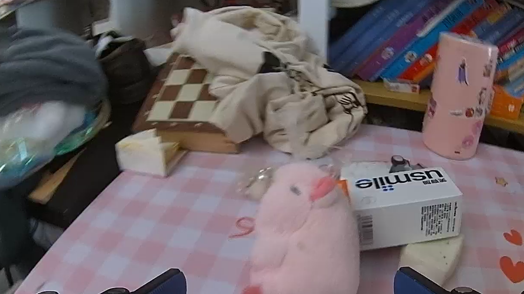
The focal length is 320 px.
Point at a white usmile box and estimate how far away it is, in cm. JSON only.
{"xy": [406, 206], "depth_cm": 23.1}
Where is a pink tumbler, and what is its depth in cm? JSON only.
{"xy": [460, 98], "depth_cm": 35.3}
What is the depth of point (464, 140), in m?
0.382
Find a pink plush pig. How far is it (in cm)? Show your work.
Location: (305, 240)
Edges: (251, 250), (360, 267)
Size in pixels = sqrt((360 - 251)^2 + (267 - 250)^2) = 110 px
True size: about 6.7 cm
Depth = focal length * true size / size in pixels = 320 * 6.7 / 110 = 19.5 cm
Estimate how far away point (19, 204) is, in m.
0.303
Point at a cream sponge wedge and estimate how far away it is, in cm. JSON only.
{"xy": [432, 255], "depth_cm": 23.3}
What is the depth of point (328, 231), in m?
0.183
